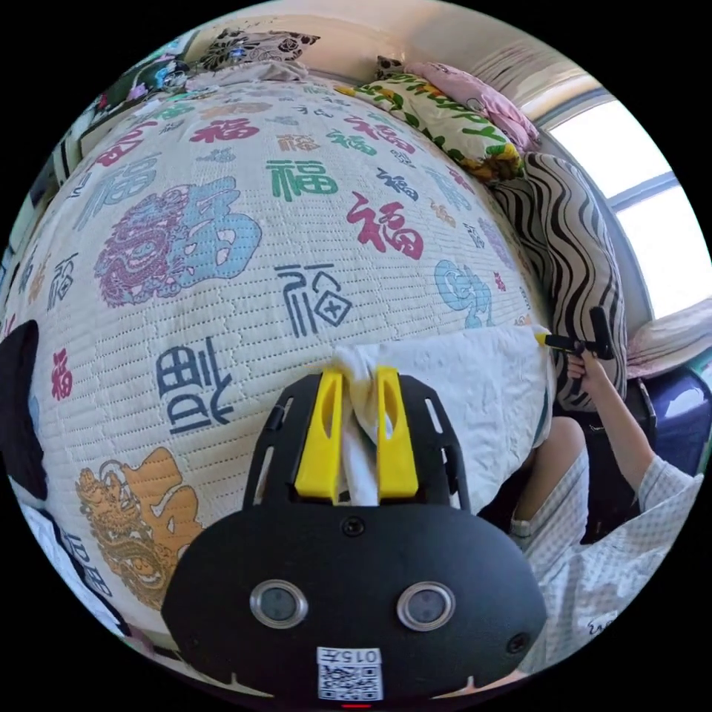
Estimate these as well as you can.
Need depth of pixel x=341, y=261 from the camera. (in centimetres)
I'd estimate 23.8 cm.
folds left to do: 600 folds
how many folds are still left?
600 folds
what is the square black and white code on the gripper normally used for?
It's scanned by a camera to read stored information, such as an ID.
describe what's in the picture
A fisheye view over a bed with a patterned cover, where a black and yellow gripper holds a white cloth, with pillows, a window and a person in checked clothes off to the right.
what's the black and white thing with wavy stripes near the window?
It looks like a pillow or cushion.
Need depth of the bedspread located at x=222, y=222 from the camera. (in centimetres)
The depth is 18.4 cm.
